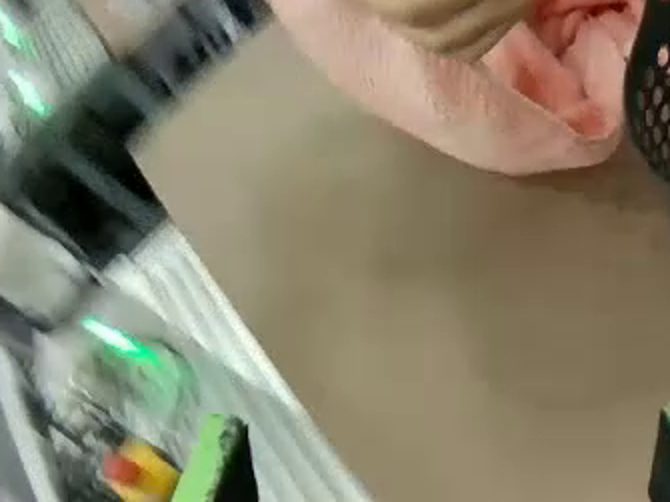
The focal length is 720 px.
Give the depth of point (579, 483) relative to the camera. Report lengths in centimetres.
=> Depth: 54.6cm.
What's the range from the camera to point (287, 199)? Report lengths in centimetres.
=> That's 90.6cm.
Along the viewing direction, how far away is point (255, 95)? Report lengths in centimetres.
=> 106.8cm or so.
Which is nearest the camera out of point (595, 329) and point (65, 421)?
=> Point (595, 329) is in front.
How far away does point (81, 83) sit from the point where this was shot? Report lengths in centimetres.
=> It's roughly 164.5cm from the lens.
